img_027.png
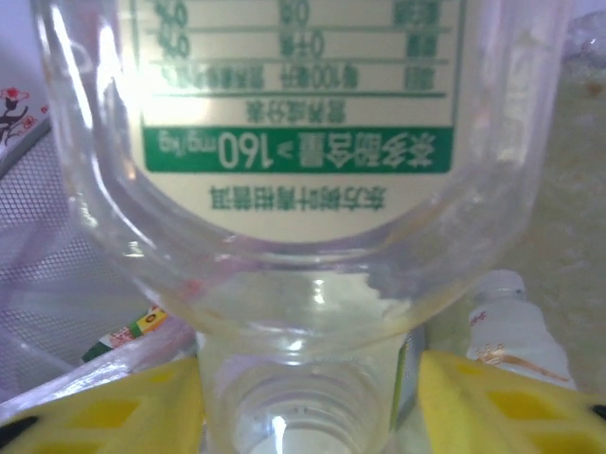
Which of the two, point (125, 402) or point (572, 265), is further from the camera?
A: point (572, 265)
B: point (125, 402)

A

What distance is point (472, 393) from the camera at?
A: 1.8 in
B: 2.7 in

B

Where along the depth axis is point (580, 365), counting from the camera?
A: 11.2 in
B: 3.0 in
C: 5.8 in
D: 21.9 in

A

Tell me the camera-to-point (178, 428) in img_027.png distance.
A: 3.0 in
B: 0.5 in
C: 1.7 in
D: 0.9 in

A

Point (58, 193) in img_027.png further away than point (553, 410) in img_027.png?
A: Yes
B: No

A

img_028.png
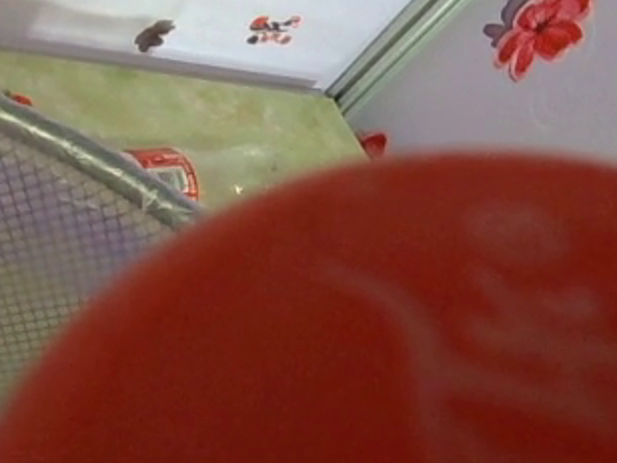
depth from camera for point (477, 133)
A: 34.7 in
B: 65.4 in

A

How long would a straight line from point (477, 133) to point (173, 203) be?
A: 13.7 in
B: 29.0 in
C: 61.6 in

B

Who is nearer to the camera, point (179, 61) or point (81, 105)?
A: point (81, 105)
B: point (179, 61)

A

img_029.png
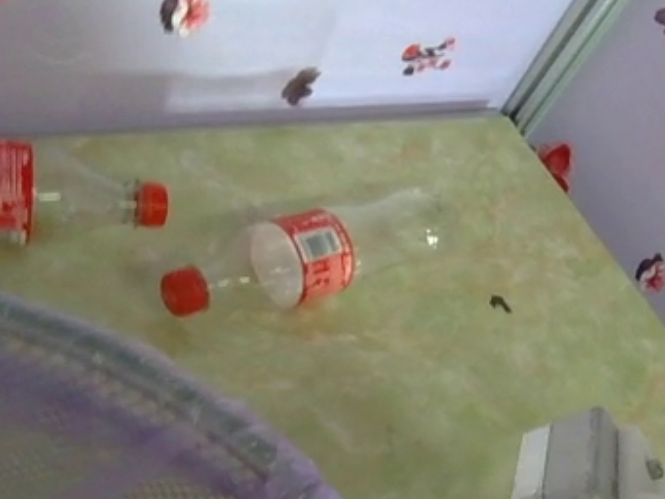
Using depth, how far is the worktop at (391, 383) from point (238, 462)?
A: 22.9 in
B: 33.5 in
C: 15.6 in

C

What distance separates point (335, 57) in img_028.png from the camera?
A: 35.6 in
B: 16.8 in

A

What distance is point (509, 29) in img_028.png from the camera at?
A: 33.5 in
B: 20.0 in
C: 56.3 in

A

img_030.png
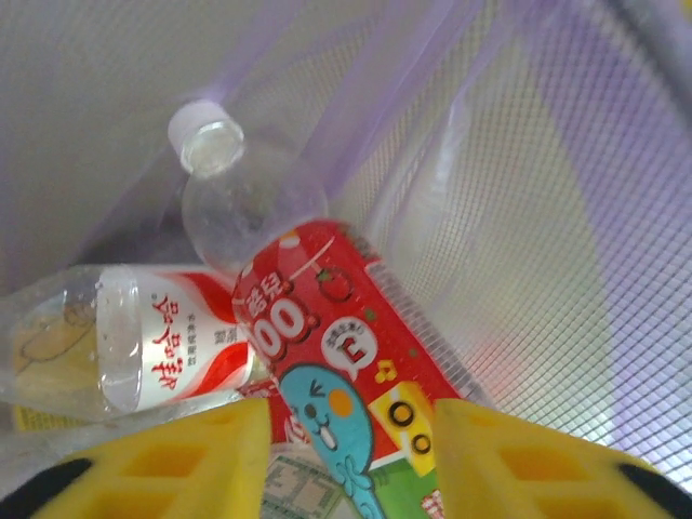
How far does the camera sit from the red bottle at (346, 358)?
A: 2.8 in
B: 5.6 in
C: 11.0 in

B

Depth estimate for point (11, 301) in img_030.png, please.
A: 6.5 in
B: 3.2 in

A

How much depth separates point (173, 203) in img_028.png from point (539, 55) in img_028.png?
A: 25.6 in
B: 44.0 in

A

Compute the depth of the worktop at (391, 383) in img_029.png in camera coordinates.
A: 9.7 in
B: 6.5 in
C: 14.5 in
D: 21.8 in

D

